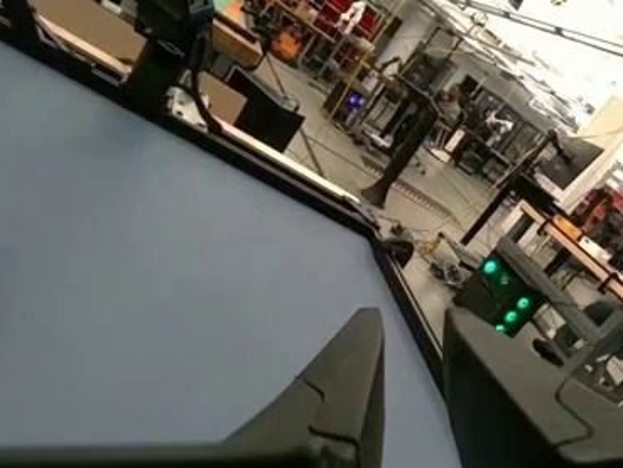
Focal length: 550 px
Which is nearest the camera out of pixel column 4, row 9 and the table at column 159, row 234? the table at column 159, row 234
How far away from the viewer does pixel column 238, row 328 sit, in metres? around 0.456 metres
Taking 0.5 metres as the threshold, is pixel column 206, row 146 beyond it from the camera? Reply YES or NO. YES
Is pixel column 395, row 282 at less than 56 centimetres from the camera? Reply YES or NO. NO
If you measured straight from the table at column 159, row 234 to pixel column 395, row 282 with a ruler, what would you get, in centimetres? around 35.9 centimetres
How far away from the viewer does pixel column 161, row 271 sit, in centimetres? around 46.5 centimetres
